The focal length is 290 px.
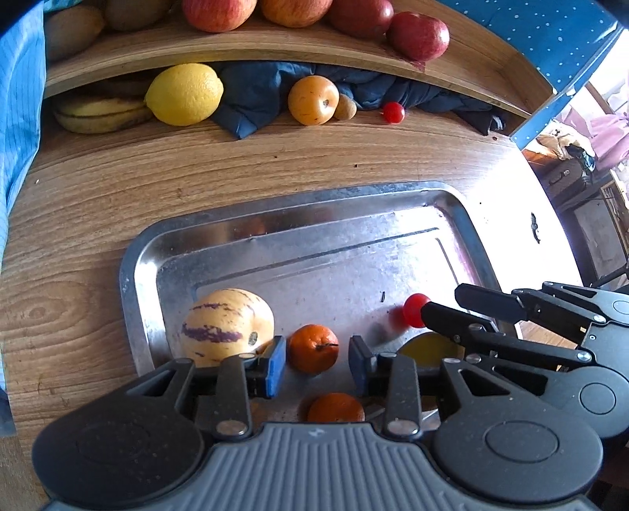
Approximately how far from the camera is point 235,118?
0.22 meters

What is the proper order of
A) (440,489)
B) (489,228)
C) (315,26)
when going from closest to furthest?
(440,489), (315,26), (489,228)

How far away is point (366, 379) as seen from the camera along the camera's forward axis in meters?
0.11

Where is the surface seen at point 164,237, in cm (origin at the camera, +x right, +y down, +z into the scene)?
(-9.8, -2.2, 16.6)

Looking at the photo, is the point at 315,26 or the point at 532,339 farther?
the point at 532,339

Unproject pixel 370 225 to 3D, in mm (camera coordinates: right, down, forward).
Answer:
(43, -38, 232)

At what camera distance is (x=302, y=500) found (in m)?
0.04

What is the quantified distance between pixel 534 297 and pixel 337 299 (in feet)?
0.44

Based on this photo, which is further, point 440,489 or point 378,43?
point 378,43

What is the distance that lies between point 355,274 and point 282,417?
113mm

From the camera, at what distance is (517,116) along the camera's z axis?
35.8 centimetres

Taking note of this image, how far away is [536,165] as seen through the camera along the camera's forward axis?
4.633ft

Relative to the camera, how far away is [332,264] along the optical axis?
0.21 meters

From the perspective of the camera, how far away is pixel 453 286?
0.24 m

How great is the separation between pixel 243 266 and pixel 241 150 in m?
0.10

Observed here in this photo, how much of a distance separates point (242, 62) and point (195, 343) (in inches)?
8.64

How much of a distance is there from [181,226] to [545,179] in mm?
2370

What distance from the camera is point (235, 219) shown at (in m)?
0.18

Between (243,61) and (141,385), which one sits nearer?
(141,385)

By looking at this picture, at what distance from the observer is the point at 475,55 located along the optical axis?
0.32 m

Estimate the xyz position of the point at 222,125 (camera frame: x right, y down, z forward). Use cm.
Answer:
(-8.2, -12.7, 21.9)

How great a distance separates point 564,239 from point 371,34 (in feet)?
1.41

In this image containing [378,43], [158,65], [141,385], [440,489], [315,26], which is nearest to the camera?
[440,489]
